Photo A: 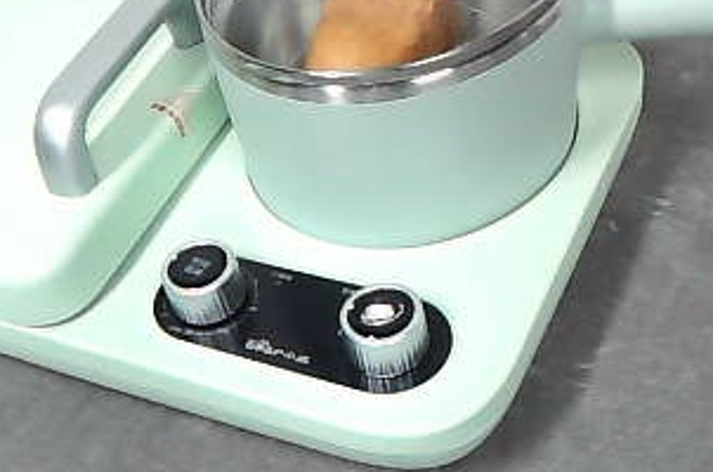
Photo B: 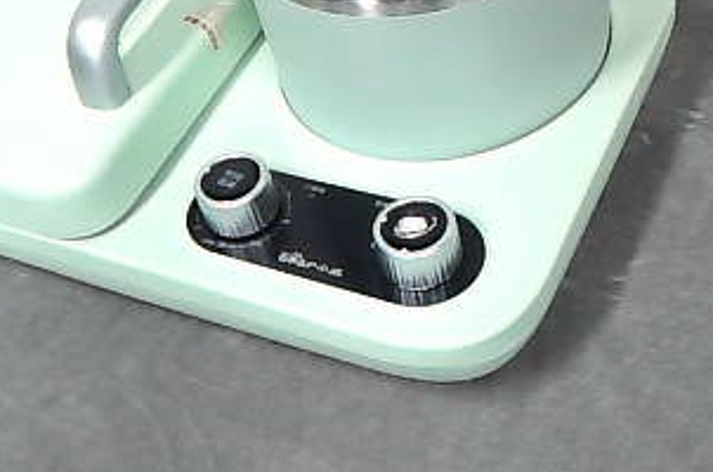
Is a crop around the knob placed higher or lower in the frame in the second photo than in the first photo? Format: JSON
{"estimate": "higher"}
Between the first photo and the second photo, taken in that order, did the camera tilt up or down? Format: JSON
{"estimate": "down"}
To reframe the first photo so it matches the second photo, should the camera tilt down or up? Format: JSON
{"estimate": "down"}
